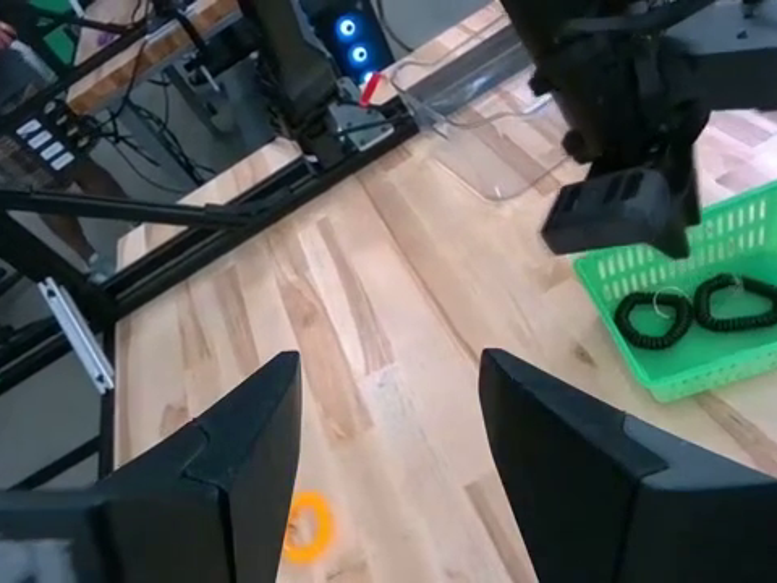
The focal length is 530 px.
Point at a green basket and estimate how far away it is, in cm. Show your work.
Location: (771, 237)
Edges: (704, 209), (766, 370)
Apparent size = √((766 - 704)² + (370 - 209)²) = 173 px
Physical size ≈ 11.6 cm
Distance = focal length · physical size / apparent size = 530 · 11.6 / 173 = 35.5 cm
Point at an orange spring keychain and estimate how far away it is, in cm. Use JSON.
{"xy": [300, 553], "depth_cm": 40.6}
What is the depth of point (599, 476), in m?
0.065
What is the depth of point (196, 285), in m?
0.676
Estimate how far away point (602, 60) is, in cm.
26.0
